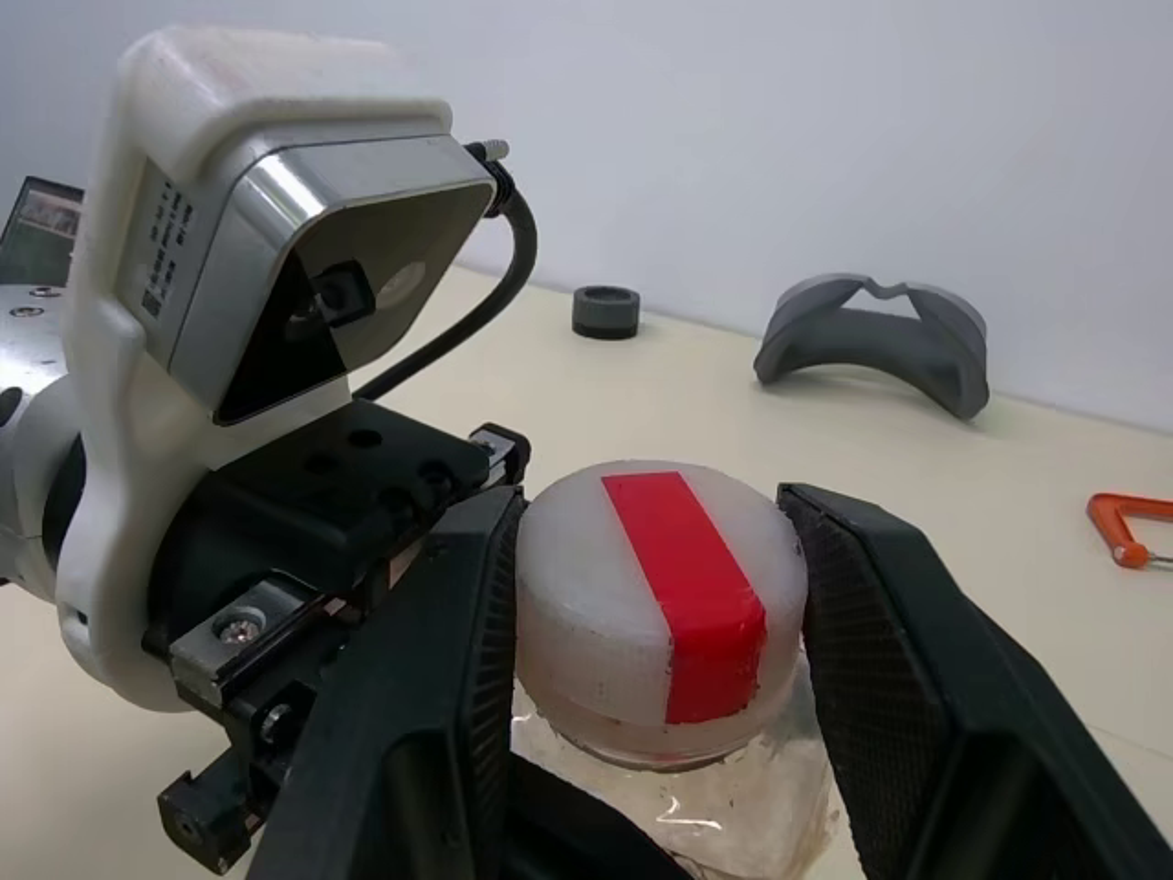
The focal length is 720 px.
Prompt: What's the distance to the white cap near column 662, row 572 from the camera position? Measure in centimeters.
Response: 8.5 cm or so.

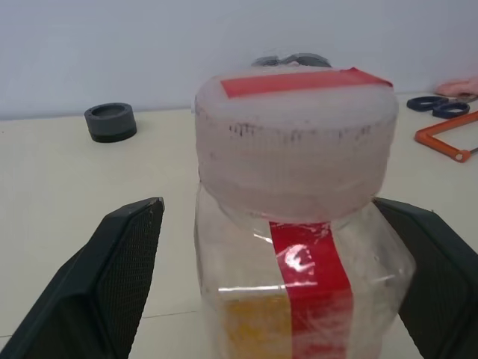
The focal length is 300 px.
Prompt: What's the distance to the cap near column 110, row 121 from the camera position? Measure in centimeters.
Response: 40.7 cm or so.

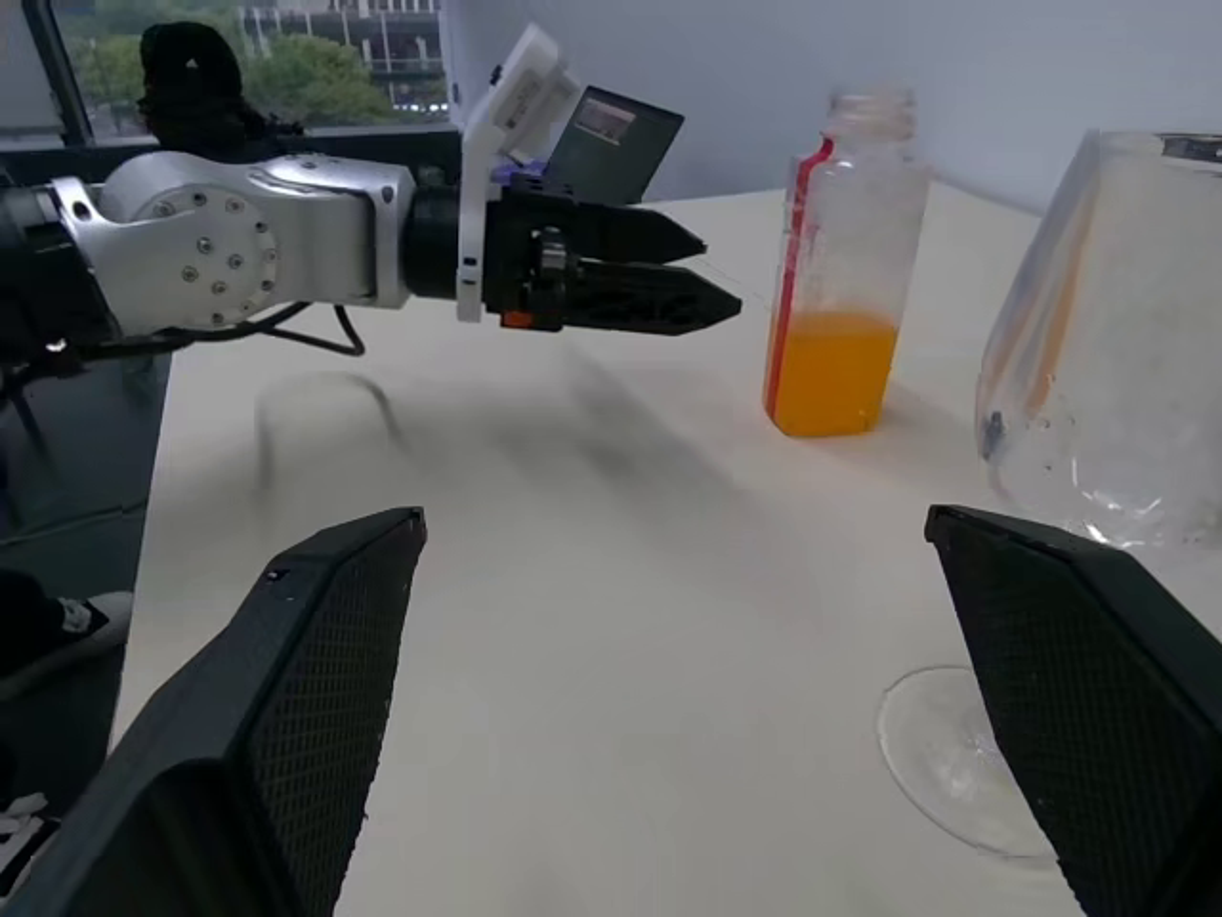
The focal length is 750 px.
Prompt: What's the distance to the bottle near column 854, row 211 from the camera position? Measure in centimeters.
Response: 32.2 cm or so.

